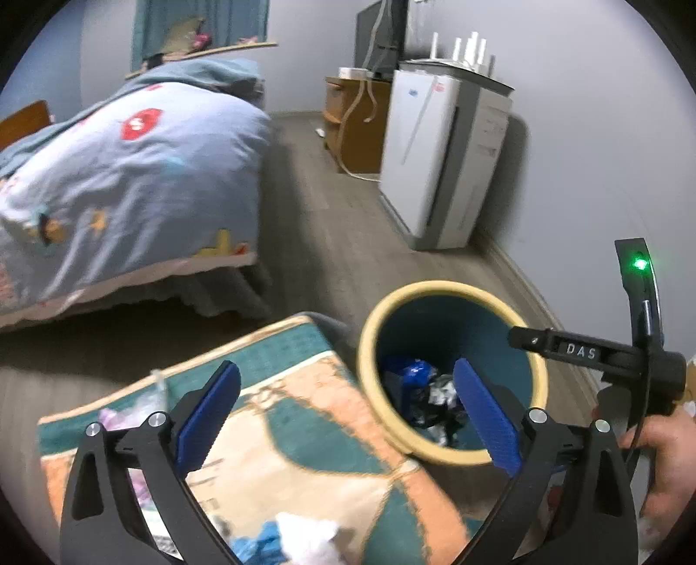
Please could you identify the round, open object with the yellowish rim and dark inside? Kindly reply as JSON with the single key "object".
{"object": "trash bin"}

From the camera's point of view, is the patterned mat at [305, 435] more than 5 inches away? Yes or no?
Yes

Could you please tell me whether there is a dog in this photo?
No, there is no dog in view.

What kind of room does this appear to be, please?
It appears to be a bedroom.

